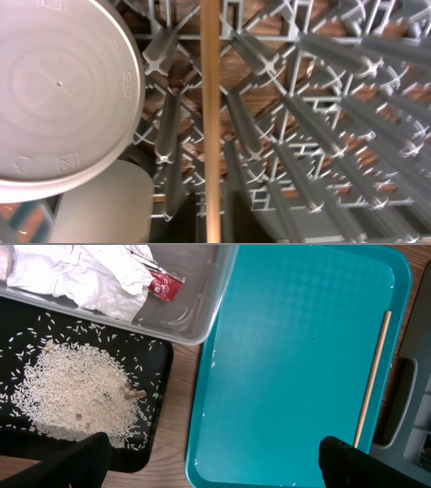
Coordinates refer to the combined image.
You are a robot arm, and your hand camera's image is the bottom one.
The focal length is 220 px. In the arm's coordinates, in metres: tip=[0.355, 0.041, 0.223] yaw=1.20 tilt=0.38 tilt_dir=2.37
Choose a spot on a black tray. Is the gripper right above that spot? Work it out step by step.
Black tray: at (158, 359)
Where the gripper would land: (191, 373)
Error right in the picture ≈ -0.046 m
Error up in the picture ≈ 0.020 m
Picture right, in the arm's axes = (cos(yaw), sin(yaw)) = (cos(1.20), sin(1.20)) = (0.362, 0.932)
Picture up, in the arm's axes = (-sin(yaw), cos(yaw)) = (-0.932, 0.362)
Move = error right × picture right + error up × picture up = -0.046 × (0.362, 0.932) + 0.020 × (-0.932, 0.362) = (-0.035, -0.036) m
Goal = tip + move = (0.355, 0.041) + (-0.035, -0.036) = (0.320, 0.005) m
Distance to move = √((-0.035)² + (-0.036)²) = 0.050 m
Lined up (within 0.02 m)? 0.050 ≥ 0.02, so no
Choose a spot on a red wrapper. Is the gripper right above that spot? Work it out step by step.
Red wrapper: at (165, 287)
Where the gripper would land: (191, 373)
Error right in the picture ≈ -0.033 m
Error up in the picture ≈ 0.110 m
Picture right, in the arm's axes = (cos(yaw), sin(yaw)) = (cos(1.20), sin(1.20)) = (0.362, 0.932)
Picture up, in the arm's axes = (-sin(yaw), cos(yaw)) = (-0.932, 0.362)
Move = error right × picture right + error up × picture up = -0.033 × (0.362, 0.932) + 0.110 × (-0.932, 0.362) = (-0.114, 0.009) m
Goal = tip + move = (0.355, 0.041) + (-0.114, 0.009) = (0.241, 0.050) m
Distance to move = √((-0.114)² + 0.009²) = 0.114 m
Lined up (within 0.02 m)? 0.114 ≥ 0.02, so no
